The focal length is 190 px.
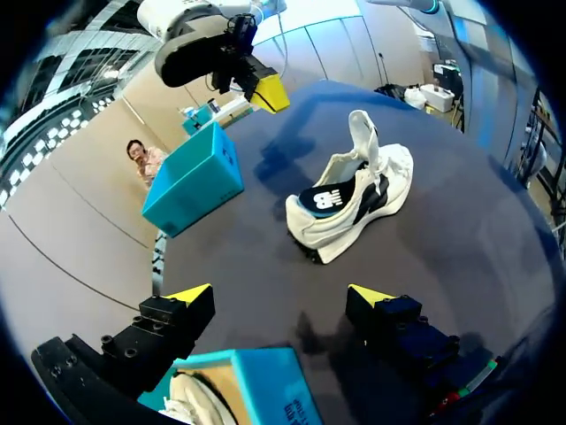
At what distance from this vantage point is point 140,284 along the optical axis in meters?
1.396

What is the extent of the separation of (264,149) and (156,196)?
0.417 m

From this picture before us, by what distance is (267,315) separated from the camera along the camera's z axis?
0.939 ft

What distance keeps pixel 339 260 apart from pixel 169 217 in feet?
1.556

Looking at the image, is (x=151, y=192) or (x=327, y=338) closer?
(x=327, y=338)

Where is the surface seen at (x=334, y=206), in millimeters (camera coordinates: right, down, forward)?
(76, -15, 257)

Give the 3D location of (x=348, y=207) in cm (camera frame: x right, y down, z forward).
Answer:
(9.0, -1.3, 24.1)

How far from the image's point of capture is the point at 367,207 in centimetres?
25.7

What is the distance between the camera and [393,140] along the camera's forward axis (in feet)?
1.275

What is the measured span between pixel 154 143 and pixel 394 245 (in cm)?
302.8

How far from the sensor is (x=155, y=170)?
1.593 meters

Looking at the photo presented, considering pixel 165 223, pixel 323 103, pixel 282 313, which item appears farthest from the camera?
pixel 323 103

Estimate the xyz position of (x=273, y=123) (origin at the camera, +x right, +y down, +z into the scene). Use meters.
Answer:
(-0.031, -0.392, 0.715)

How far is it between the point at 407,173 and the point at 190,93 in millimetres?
2542

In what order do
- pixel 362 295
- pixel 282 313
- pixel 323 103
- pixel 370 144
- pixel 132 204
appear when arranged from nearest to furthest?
pixel 362 295 < pixel 370 144 < pixel 282 313 < pixel 323 103 < pixel 132 204

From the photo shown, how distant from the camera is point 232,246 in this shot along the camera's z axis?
0.412 meters

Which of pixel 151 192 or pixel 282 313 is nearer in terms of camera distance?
pixel 282 313

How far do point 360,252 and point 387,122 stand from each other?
41.5cm

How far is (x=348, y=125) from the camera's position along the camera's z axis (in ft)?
1.642

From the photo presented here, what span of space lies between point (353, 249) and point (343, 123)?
419 millimetres

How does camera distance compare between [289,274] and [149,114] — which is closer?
[289,274]

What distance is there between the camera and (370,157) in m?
0.222

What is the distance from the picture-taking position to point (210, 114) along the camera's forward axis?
5.177 ft
